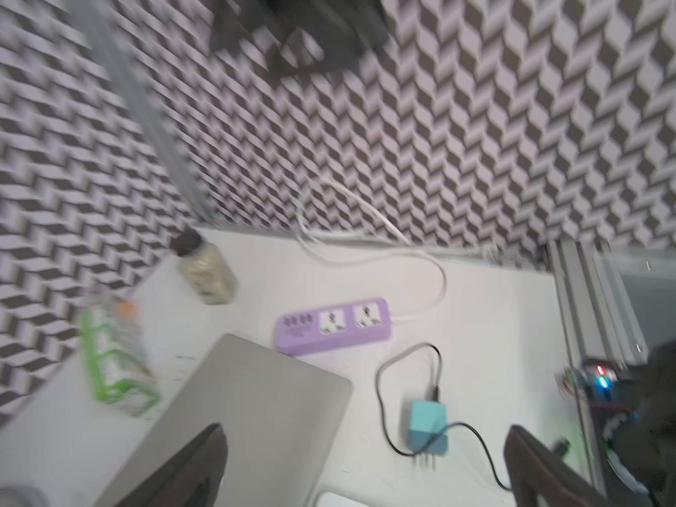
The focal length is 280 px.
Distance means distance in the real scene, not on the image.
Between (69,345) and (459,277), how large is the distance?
645mm

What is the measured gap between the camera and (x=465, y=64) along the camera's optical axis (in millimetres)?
355

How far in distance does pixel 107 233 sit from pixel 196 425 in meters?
0.385

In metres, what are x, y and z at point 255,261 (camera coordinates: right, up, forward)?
(-0.148, -0.016, 0.523)

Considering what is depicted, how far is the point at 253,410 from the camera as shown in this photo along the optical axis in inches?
13.16

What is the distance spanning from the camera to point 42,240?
445 mm

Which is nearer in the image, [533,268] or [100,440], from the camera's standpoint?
[100,440]

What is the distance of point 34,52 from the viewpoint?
1.382ft

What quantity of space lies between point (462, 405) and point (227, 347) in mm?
311

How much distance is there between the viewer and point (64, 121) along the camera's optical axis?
1.510 feet

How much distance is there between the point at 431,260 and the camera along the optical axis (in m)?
0.461

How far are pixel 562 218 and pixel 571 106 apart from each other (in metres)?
0.166

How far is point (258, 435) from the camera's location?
31.4 cm

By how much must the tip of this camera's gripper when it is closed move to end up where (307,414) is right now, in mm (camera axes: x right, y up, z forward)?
(-38, -120, 230)

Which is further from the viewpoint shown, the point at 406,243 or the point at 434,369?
the point at 406,243

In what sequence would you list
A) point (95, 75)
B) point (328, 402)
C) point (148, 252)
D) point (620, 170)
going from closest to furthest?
point (328, 402), point (620, 170), point (95, 75), point (148, 252)

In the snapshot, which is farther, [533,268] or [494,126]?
[533,268]

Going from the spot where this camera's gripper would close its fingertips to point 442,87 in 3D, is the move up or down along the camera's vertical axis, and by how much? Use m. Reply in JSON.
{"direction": "up", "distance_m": 0.260}

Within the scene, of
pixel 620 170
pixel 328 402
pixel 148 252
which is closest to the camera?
pixel 328 402

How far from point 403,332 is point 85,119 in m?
0.595

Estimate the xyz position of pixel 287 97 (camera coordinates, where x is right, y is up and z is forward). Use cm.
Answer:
(-8.1, 23.4, 47.2)

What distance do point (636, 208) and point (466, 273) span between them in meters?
0.255

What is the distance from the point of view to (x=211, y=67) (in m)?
0.476

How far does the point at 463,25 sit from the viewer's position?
334 mm

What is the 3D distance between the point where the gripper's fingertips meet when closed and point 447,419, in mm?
250

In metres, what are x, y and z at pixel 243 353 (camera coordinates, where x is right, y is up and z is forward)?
(-0.129, -0.130, 0.387)

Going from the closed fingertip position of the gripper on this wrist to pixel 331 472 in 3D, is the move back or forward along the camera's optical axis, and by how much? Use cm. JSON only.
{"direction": "forward", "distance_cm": 19.0}
